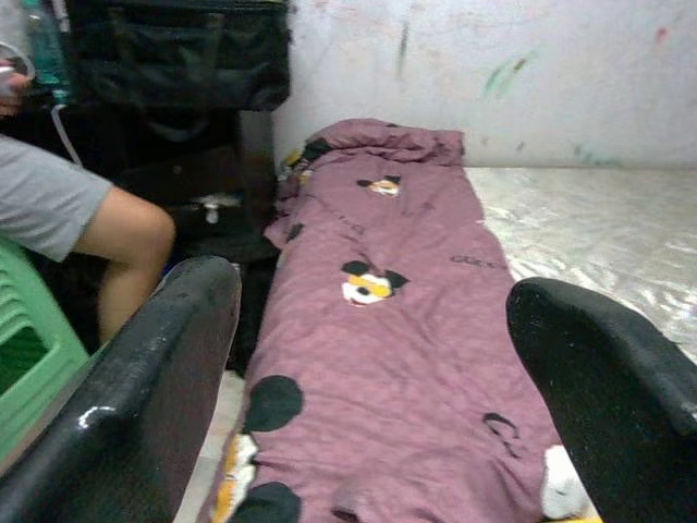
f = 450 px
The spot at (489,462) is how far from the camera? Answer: 42.6 centimeters
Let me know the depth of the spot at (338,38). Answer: 128.3 centimeters
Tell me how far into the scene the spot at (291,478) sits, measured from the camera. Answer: 46.2 centimeters
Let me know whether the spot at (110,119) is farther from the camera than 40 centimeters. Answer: Yes
